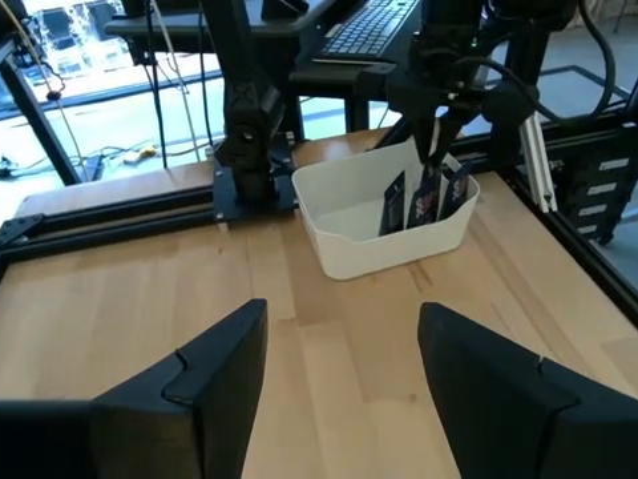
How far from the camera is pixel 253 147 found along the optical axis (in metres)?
0.532

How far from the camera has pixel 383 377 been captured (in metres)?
0.416

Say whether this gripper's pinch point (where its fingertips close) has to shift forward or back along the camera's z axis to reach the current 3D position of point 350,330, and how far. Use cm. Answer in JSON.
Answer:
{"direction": "forward", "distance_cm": 34.8}

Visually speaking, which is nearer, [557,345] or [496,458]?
[496,458]

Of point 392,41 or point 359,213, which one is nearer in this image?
point 359,213

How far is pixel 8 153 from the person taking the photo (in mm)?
2610

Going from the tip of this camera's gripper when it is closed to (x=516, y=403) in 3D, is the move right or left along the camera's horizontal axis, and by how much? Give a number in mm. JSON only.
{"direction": "right", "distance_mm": 24}

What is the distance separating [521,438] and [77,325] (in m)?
0.537

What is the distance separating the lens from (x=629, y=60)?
8.773 ft

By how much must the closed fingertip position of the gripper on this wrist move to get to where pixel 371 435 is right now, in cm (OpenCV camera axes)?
(4.0, 15.2, 26.6)

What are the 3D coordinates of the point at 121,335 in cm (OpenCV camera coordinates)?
(-22.4, 10.9, 47.7)

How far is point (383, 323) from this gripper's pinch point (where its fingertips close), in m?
0.364

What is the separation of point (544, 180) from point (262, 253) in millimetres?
379

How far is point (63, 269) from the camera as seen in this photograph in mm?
566

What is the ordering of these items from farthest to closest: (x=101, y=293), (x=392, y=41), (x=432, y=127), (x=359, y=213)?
(x=392, y=41) → (x=359, y=213) → (x=101, y=293) → (x=432, y=127)

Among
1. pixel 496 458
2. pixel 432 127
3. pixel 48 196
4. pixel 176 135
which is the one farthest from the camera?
pixel 176 135

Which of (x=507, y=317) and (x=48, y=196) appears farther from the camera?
(x=48, y=196)

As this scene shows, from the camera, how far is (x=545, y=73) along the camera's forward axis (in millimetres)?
2656

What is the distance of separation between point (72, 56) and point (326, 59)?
284.3 cm

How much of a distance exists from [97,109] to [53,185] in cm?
83.3

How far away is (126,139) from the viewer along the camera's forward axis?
253.5cm

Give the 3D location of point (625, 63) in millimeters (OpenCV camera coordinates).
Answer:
(1844, -1062, 2649)

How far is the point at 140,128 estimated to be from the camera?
262.7 centimetres

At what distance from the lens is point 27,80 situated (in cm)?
181.5

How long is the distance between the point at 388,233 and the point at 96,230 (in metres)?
0.411

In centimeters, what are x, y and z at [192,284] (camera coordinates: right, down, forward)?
(-15.8, 5.5, 52.8)

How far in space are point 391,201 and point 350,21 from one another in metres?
0.611
